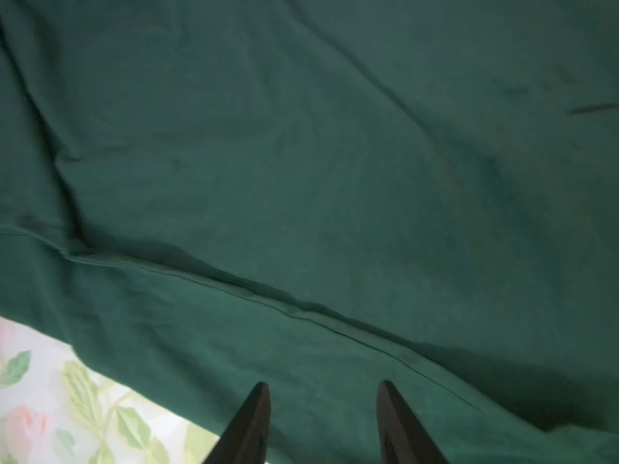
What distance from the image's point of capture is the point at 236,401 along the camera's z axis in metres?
0.194

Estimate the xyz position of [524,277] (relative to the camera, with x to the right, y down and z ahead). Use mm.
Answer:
(144, 29, 165)

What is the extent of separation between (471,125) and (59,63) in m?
0.325

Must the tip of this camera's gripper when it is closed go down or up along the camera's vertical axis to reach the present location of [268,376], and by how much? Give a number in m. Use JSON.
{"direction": "down", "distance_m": 0.046}

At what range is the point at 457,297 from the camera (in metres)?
0.171

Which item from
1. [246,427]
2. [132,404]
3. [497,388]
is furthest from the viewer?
[132,404]

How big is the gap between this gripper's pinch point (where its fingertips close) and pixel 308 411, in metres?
0.113

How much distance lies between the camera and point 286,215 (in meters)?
0.193

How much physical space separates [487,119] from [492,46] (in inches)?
1.84

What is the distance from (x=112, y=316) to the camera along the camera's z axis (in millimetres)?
215

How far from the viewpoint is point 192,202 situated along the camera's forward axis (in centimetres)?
20.7

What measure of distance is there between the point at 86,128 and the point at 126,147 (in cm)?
3.8

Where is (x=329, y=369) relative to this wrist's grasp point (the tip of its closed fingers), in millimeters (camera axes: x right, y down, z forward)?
(9, 38, 89)

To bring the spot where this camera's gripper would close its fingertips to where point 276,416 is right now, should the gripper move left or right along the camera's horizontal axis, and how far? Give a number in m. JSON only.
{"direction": "left", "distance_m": 0.030}

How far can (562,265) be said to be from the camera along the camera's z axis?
0.162m

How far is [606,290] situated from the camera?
0.515ft

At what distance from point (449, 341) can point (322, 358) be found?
89mm

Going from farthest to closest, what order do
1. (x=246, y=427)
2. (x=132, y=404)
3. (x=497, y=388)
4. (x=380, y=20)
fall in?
(x=132, y=404)
(x=380, y=20)
(x=497, y=388)
(x=246, y=427)

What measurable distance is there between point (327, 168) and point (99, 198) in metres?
0.185

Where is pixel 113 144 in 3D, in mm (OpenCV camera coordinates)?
(-156, -65, 220)

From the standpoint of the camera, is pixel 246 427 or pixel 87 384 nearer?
pixel 246 427

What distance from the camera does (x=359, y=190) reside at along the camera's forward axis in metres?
0.185

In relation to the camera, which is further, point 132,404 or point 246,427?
point 132,404

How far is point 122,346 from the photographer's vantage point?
0.696ft

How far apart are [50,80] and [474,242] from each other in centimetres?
35.0

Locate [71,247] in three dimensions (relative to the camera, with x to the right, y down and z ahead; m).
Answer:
(-0.190, 0.012, 0.219)

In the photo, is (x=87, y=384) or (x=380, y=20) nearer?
(x=380, y=20)
